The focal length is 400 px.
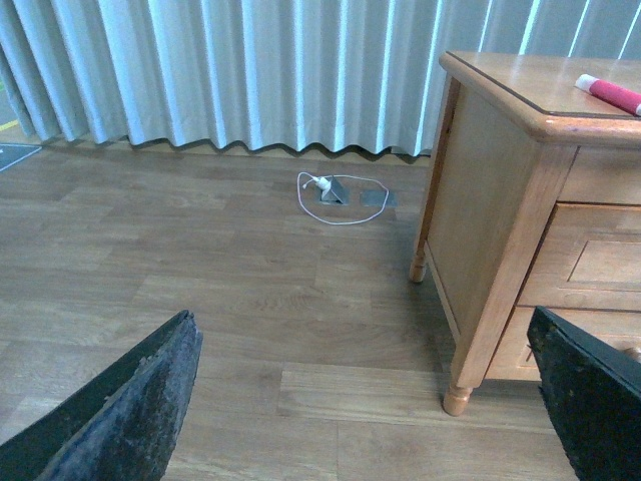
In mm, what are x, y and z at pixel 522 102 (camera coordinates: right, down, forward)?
(212, -151, 416)

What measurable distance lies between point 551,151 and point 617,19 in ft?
3.996

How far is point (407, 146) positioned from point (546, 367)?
1.571 metres

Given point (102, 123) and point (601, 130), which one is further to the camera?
point (102, 123)

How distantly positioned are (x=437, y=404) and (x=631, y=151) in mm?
490

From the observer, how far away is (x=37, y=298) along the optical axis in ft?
2.914

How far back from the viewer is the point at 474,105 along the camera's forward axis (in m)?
0.591

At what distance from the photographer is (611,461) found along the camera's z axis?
0.074m

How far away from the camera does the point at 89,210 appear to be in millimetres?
1196

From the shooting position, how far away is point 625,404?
0.230 ft

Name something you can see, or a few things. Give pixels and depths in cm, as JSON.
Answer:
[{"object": "floor", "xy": [200, 251], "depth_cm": 105.6}]

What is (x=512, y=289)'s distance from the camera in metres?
0.498

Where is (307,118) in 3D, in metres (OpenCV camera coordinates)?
(-0.047, -0.491, 1.538)

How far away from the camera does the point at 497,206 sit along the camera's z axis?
49.8cm

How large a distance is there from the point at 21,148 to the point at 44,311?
1059mm

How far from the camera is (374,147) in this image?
1575 millimetres

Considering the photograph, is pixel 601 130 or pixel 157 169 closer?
pixel 601 130

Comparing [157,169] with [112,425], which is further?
[157,169]
